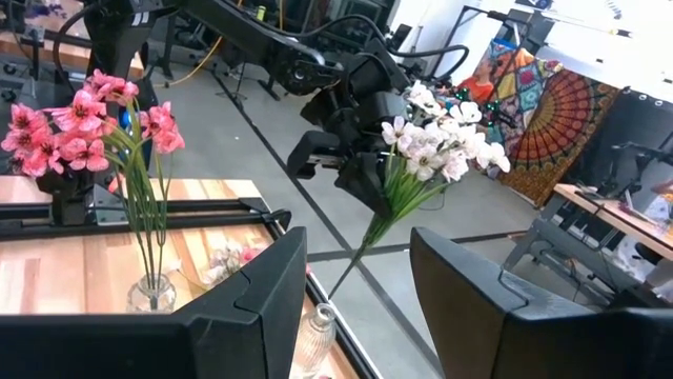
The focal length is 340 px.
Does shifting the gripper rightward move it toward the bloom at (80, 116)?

No

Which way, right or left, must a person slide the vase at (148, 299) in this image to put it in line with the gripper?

Right

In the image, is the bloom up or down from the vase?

Up

